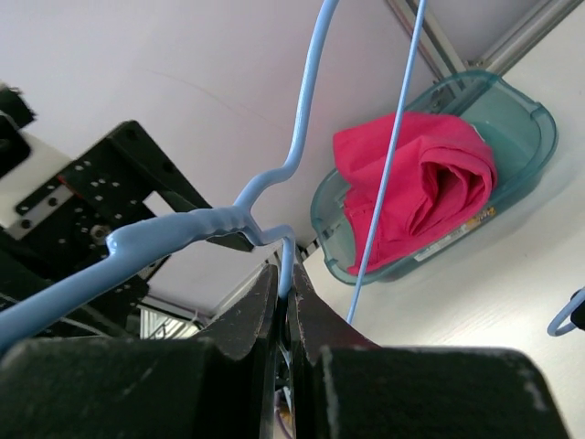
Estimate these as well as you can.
Question: How far is the point at (x=461, y=277) from me, looking through this camera?
A) 50 cm
B) 223 cm
C) 106 cm
Answer: A)

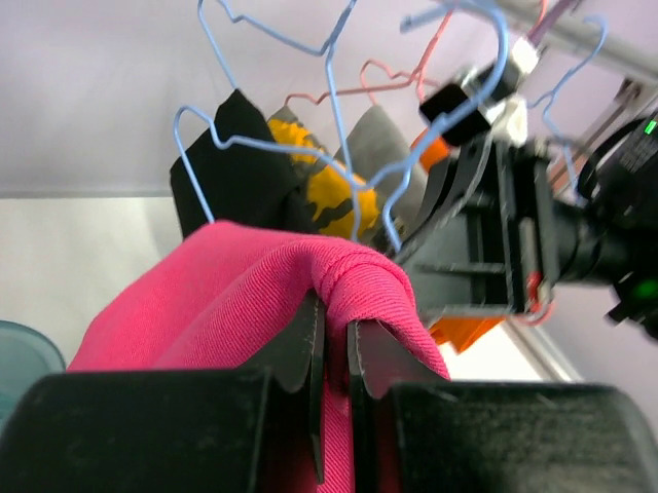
Question: How far is the point at (x=311, y=176) from me, looking through this camera?
A) 89 cm
B) 45 cm
C) 175 cm
D) 345 cm
Answer: B)

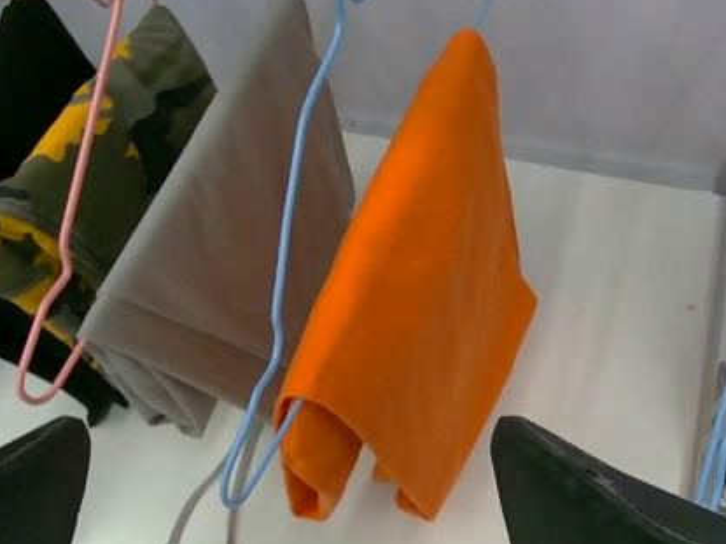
Question: How far is the point at (x=583, y=348) from me, looking through this camera?
A) 64 cm
B) 30 cm
Answer: A)

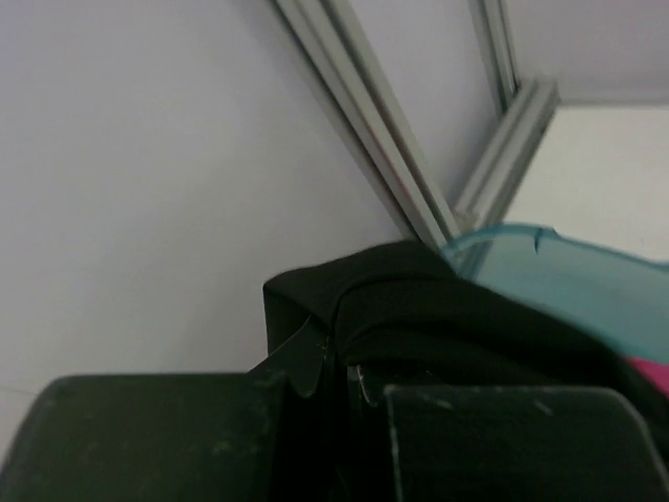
Question: How far is the point at (x=368, y=67) from me, looking through this camera?
A) 28 cm
B) 95 cm
C) 52 cm
D) 15 cm
Answer: A)

